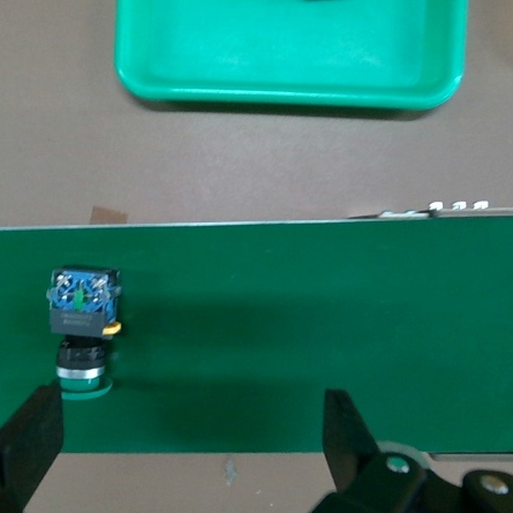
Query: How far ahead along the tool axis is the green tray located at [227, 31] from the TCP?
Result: 20.6 cm along the approach axis.
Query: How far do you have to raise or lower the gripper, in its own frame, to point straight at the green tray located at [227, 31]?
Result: Go 19.8 cm up.
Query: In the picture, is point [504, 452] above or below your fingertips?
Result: Point [504, 452] appears below the fingertips in the picture.
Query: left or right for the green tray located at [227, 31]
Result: Right, no doubt.
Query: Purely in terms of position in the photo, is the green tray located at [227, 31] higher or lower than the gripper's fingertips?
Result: In the photo, the green tray located at [227, 31] appears higher than the gripper's fingertips.
